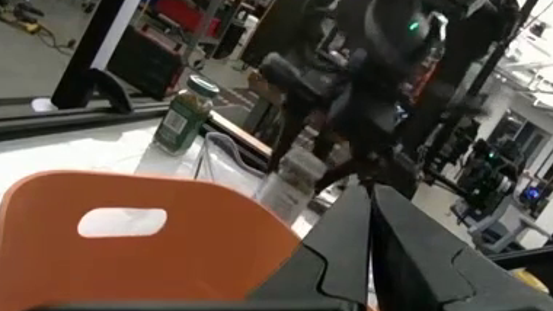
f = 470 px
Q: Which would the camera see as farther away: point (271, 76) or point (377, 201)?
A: point (271, 76)
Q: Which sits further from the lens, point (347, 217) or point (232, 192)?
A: point (232, 192)
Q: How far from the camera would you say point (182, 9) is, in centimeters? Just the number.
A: 462
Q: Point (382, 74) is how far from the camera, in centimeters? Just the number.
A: 41
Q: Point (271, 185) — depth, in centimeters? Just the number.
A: 47
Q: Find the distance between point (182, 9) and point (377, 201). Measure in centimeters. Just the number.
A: 484
